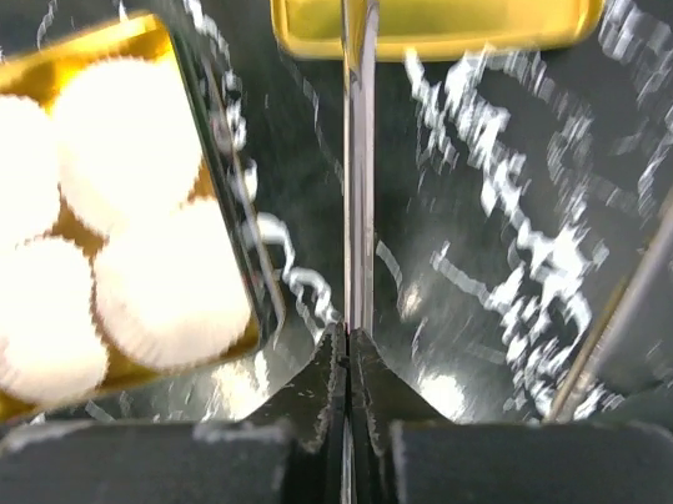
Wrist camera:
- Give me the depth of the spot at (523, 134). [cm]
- 27.1 centimeters
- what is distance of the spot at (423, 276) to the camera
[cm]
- 27.8 centimeters
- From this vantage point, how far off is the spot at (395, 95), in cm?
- 27.7 centimeters
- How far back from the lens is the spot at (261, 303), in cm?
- 24.1 centimeters
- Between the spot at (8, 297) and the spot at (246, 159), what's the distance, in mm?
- 153 millimeters
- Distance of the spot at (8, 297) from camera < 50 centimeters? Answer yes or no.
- yes
